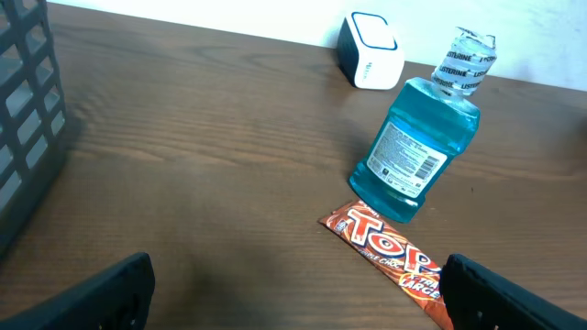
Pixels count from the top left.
### Along the approach axis, how far is the long red candy bar located at x=355, y=223 ahead of the jaws?
160 mm.

### How much should the hand move in the plane normal to the approach direction to point right at the grey basket located at x=31, y=92?
Left by 174 mm, up by 30 mm.

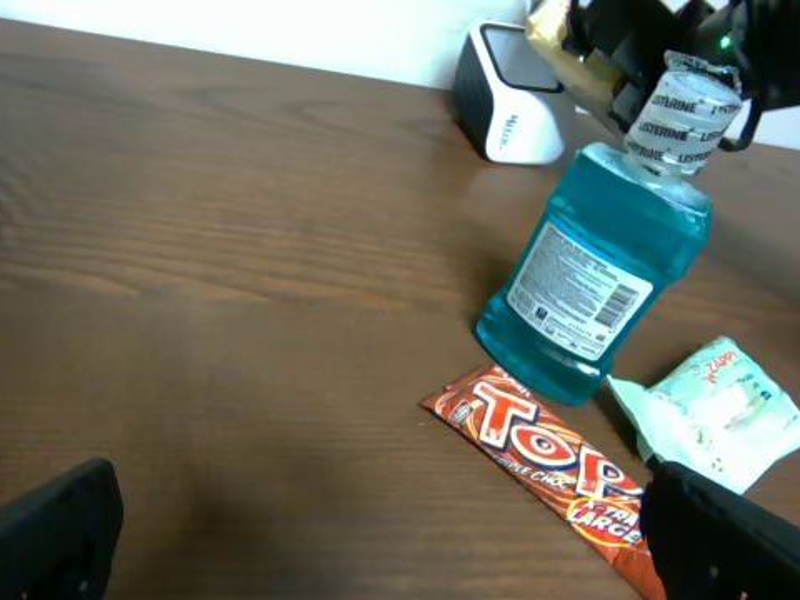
### Along the approach axis, how far is the red candy bar located at x=495, y=410 ahead of the jaws?
149 mm.

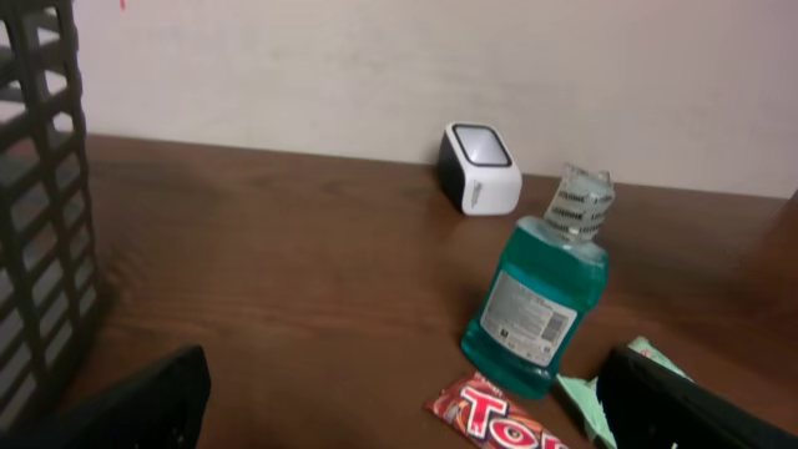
### Along the approach axis, how far is the red candy bar located at x=471, y=405 ahead of the jaws?
126 mm.

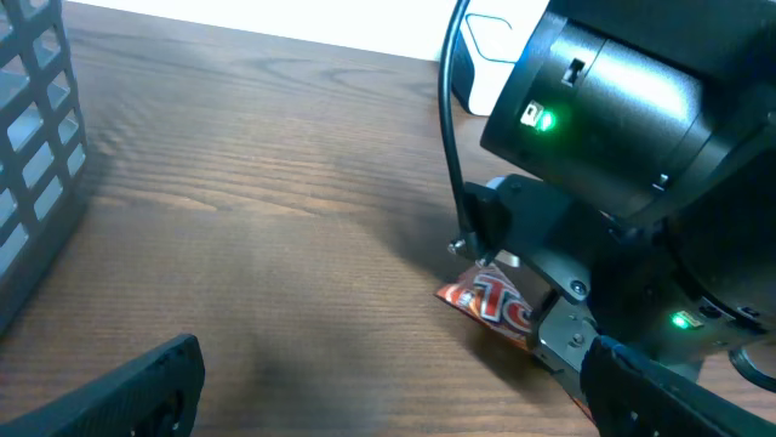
### Along the approach axis, how far is the grey basket located at x=41, y=119 ahead of the jaws?
124 mm.

